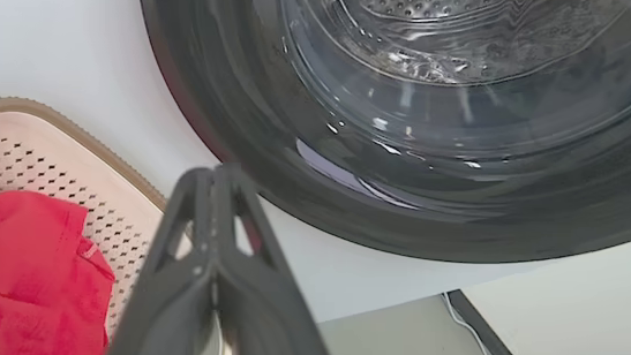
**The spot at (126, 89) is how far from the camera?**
55.1 cm.

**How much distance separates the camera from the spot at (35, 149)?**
51.4 cm.

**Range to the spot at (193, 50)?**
47.3 cm.

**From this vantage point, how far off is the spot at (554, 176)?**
53.1 cm.

